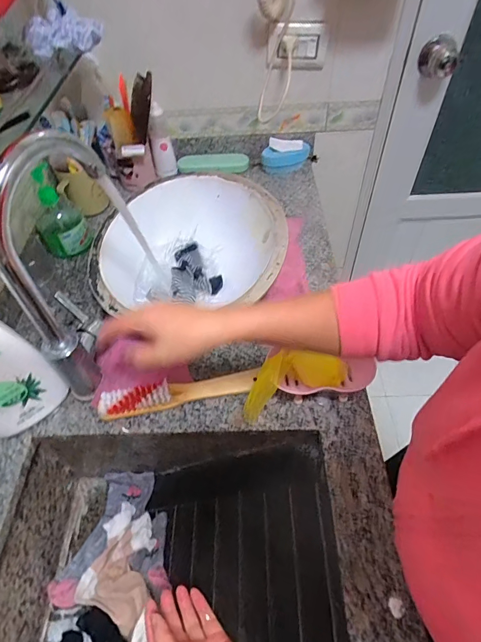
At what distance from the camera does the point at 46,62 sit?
59.6cm

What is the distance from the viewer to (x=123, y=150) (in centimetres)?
78.0

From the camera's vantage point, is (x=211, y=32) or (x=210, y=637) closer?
(x=210, y=637)

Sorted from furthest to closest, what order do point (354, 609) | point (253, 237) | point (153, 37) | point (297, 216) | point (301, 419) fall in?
point (153, 37)
point (297, 216)
point (253, 237)
point (301, 419)
point (354, 609)

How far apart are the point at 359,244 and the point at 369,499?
2.989 feet

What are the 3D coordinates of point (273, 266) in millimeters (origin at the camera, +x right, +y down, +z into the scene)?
(52, -85, 591)

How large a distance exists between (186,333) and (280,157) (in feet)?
2.15

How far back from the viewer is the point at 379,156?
991 mm

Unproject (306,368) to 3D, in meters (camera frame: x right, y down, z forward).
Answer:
(0.092, 0.065, 0.530)

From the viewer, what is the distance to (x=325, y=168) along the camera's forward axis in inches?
39.44

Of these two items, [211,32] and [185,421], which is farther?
[211,32]

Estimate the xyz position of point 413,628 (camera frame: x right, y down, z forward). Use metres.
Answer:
(0.175, 0.312, 0.386)

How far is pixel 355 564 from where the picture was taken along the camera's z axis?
0.42 meters

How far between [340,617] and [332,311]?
0.33 m

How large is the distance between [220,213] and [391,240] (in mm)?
646

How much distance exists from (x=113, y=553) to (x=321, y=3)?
106.0cm

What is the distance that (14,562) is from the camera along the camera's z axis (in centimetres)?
49.8

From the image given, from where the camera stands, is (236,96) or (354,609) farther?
(236,96)

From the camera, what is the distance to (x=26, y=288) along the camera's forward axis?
40.0 centimetres

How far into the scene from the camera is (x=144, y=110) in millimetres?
732

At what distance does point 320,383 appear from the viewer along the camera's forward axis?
0.54m

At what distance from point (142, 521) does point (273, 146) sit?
32.43 inches

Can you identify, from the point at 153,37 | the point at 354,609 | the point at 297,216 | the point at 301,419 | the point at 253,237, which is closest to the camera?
the point at 354,609
